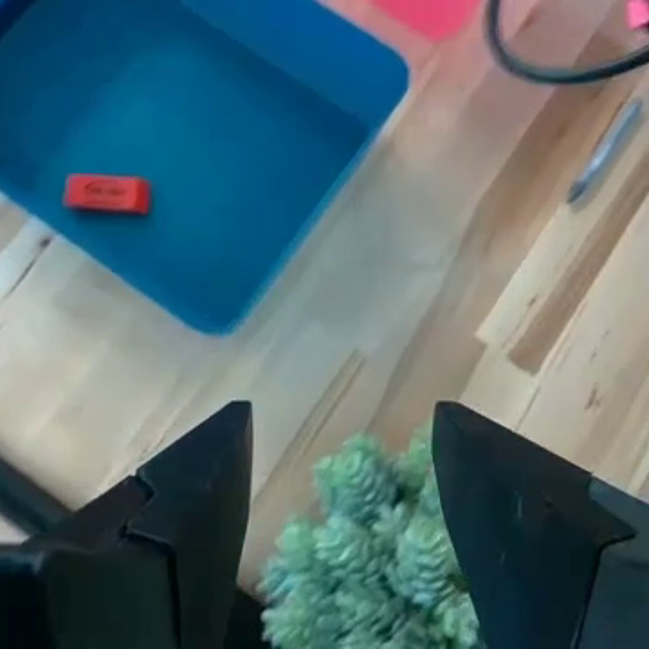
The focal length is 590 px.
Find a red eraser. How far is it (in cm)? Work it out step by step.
Pixel: (98, 191)
Endpoints: (66, 190), (149, 196)
Size in the image = sqrt((149 - 66)^2 + (196 - 190)^2) = 83 px
True size ≈ 5.0 cm
Distance = focal length * true size / size in the image = 590 * 5.0 / 83 = 35.5 cm
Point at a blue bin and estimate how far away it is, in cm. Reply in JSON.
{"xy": [226, 98], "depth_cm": 37.7}
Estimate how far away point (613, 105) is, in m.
0.388
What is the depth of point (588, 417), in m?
0.356
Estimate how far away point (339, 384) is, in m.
0.354
